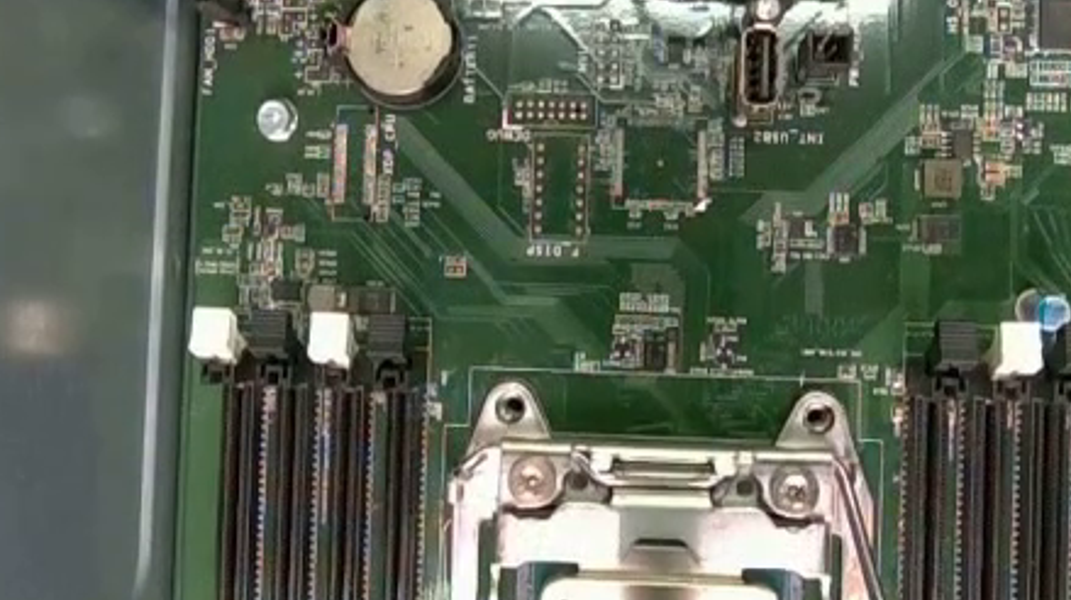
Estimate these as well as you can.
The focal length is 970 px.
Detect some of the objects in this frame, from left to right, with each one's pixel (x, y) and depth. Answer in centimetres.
- silver screw: [276, 120]; 18.0 cm
- silver screw: [533, 481]; 17.2 cm
- silver screw: [794, 491]; 16.9 cm

